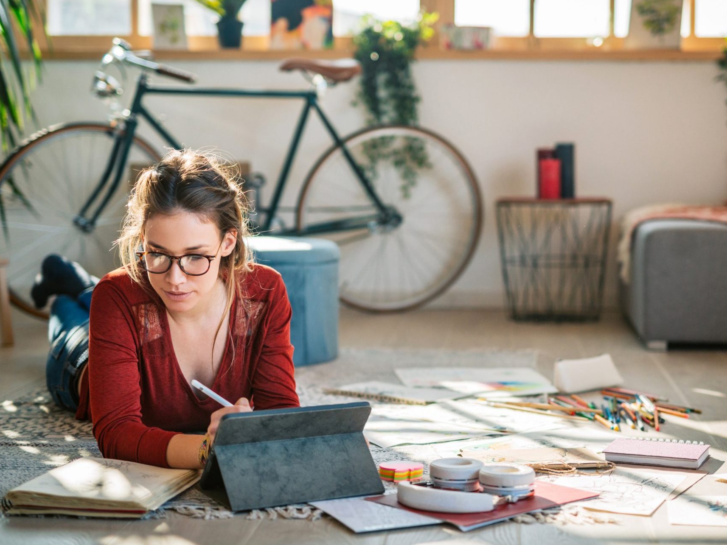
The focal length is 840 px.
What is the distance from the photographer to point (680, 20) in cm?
352

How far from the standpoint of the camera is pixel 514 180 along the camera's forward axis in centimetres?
371

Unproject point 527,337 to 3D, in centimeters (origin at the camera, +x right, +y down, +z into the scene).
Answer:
(60, 24, 306)

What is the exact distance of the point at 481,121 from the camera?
3.69 m

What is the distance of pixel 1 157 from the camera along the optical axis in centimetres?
391

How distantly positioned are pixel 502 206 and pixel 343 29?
3.51ft

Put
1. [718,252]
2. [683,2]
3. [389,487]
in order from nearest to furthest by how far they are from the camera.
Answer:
[389,487]
[718,252]
[683,2]

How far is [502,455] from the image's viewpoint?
5.19ft

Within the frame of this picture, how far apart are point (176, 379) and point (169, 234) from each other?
296 mm

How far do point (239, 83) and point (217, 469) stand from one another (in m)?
2.74

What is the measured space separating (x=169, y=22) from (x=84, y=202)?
0.88 meters

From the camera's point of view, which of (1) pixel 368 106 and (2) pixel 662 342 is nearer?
(2) pixel 662 342

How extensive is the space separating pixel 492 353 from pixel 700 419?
35.8 inches

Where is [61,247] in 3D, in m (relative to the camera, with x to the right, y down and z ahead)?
(-1.35, -0.11, 3.82)

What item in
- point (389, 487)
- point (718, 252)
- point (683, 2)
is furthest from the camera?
point (683, 2)

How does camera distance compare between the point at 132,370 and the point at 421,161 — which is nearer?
the point at 132,370

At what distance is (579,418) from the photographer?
1900 millimetres

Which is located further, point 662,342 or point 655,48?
point 655,48

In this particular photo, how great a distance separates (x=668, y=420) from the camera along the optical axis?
1903 mm

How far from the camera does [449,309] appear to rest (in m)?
3.76

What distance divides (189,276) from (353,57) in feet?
8.04

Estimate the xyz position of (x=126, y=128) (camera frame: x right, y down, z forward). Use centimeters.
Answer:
(-90, -55, 325)

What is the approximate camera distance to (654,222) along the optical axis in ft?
9.38
